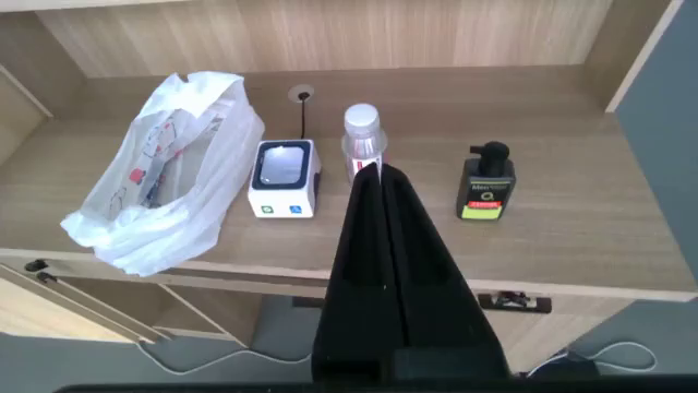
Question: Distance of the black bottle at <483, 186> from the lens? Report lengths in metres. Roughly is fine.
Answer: About 0.46 m.

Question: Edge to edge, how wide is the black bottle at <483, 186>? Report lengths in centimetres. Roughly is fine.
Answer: About 7 cm.

